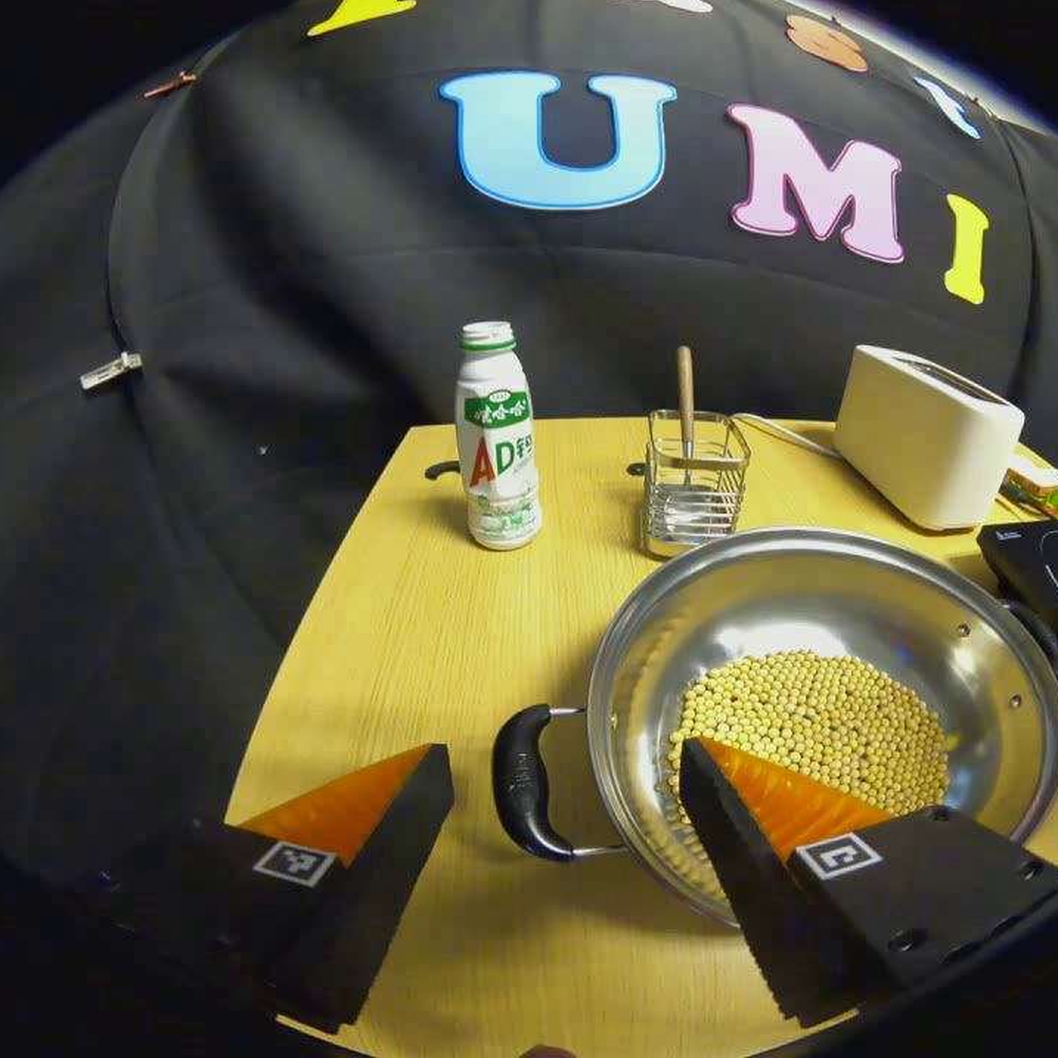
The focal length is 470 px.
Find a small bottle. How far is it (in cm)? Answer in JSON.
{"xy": [490, 381], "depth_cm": 31.4}
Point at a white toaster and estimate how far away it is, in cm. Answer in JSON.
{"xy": [930, 428], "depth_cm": 35.3}
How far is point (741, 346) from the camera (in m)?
0.668
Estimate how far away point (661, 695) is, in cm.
23.9
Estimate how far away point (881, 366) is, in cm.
40.9
